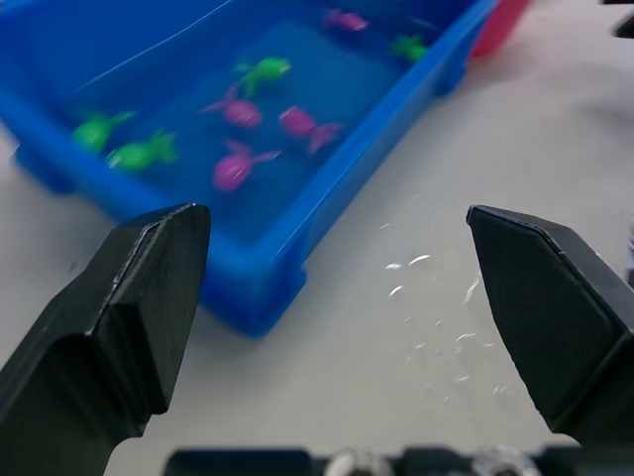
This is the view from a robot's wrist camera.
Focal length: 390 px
Prompt: Is it the case that the point at (189,259) is closer to the camera than the point at (429,417)?
Response: yes

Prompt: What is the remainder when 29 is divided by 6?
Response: The remainder is 5.

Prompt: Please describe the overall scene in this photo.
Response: A blue plastic container holding several small pink and green toys with tails rests on a pale surface. Two dark gripper fingers reach in from the left and right edges, and some clear wet-looking droplets lie on the surface between them. Part of a red or pink object is visible near the top right.

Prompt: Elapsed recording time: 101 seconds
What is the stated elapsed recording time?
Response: 101 seconds

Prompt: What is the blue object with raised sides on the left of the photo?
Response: It is a blue plastic tray or bin.

Prompt: distance from camera to the point at (554,343)?
Response: 6.8 cm

Prompt: Quick sanity check: the fish at (239,170) more than 40 cm out from the camera?
Response: no

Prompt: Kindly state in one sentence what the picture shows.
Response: The picture shows a gripper's view of a pale surface with clear droplets on it and a blue container of small, brightly coloured toys.

